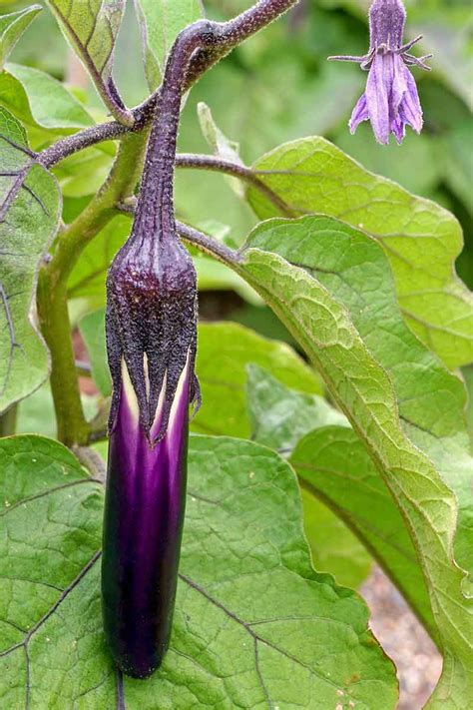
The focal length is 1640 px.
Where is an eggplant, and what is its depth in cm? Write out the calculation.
Pixel: (144, 532)
Endpoints: (135, 676), (186, 367)
Apparent size = sqrt((186 - 135)^2 + (676 - 367)^2) = 313 px
Physical size: about 10.1 cm
Depth = focal length * physical size / apparent size = 1640 * 10.1 / 313 = 52.9 cm
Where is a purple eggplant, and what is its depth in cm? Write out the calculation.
Pixel: (147, 402)
Endpoints: (137, 677), (192, 28)
Apparent size = sqrt((192 - 137)^2 + (677 - 28)^2) = 651 px
Physical size: about 20.3 cm
Depth = focal length * physical size / apparent size = 1640 * 20.3 / 651 = 51.1 cm
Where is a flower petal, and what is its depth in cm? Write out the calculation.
Pixel: (380, 96)
Endpoints: (379, 142), (380, 54)
Apparent size = sqrt((380 - 379)^2 + (142 - 54)^2) = 88 px
Physical size: about 2.8 cm
Depth = focal length * physical size / apparent size = 1640 * 2.8 / 88 = 52.2 cm
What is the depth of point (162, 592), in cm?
53.7
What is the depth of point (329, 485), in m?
0.711
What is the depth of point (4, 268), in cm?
51.7
